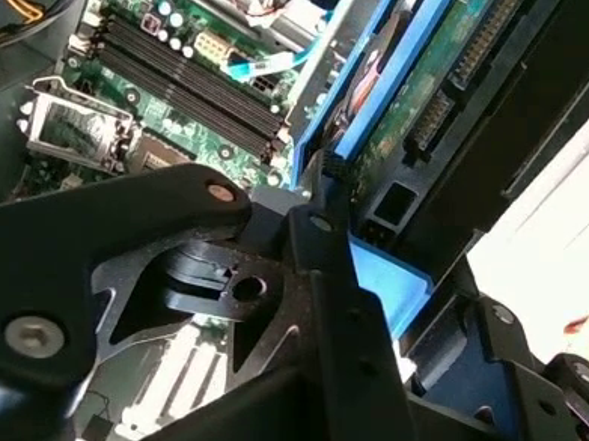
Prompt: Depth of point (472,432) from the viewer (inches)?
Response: 3.4 inches

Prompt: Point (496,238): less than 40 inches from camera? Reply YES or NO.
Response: YES

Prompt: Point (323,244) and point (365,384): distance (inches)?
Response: 1.5 inches

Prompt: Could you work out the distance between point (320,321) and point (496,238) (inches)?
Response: 15.8 inches

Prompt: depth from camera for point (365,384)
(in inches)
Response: 3.0 inches

